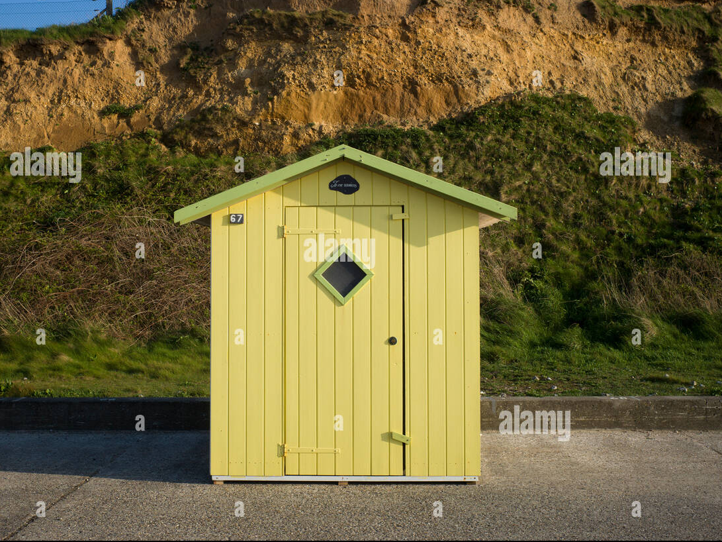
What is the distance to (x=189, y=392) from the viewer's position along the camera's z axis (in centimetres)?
976

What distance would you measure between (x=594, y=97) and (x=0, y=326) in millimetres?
17953

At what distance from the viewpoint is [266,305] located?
6.39 metres

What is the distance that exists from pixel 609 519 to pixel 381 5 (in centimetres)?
2048

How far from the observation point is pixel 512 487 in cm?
621

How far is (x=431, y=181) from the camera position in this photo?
6.35 metres

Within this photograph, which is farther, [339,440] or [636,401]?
[636,401]

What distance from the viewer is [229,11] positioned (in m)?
23.0

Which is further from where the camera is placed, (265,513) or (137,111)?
(137,111)

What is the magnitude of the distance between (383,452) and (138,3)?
22.2 meters

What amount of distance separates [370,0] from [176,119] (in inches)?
300

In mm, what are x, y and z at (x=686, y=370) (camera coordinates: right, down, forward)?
(5354, 1642, 11245)

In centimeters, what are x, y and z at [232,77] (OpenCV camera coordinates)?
(-407, -614, 2136)

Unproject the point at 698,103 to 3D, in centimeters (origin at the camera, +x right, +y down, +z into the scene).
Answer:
(1033, -511, 2109)

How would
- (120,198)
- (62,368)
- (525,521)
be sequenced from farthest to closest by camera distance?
(120,198), (62,368), (525,521)

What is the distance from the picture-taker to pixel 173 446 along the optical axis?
7.76 meters

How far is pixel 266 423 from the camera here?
20.7ft

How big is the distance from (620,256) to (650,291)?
1.71m

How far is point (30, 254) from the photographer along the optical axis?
15034mm

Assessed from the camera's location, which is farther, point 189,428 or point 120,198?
point 120,198

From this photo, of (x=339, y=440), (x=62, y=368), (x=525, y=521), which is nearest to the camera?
(x=525, y=521)

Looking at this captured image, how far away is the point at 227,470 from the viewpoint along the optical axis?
6.26 meters

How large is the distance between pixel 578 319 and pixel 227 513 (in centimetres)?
1039
